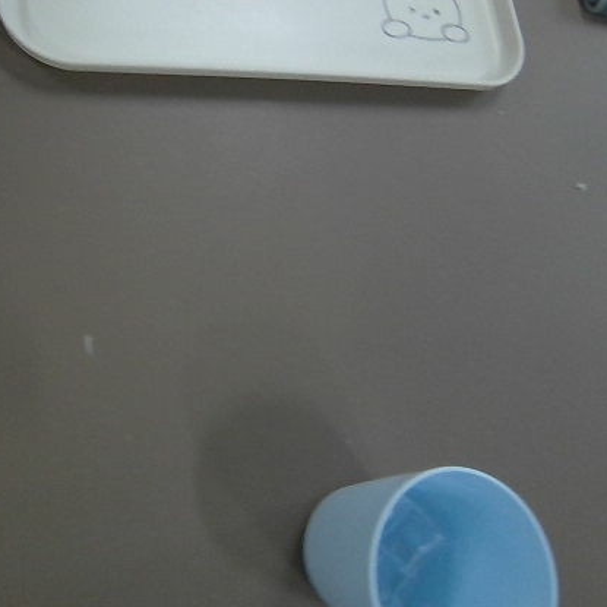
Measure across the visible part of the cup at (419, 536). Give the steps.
Physical size ≈ 9.7 cm
Opposite edges: (304, 536), (544, 536)
Size in the image = 544 - 304 = 240 px
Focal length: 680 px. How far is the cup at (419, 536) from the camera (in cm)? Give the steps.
Distance = focal length * physical size / size in the image = 680 * 9.7 / 240 = 27.5 cm
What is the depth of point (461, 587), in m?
0.29
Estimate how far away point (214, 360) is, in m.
0.32
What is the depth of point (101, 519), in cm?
29.1
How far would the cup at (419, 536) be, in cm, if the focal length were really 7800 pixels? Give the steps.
Distance = focal length * physical size / size in the image = 7800 * 9.7 / 240 = 315.2 cm
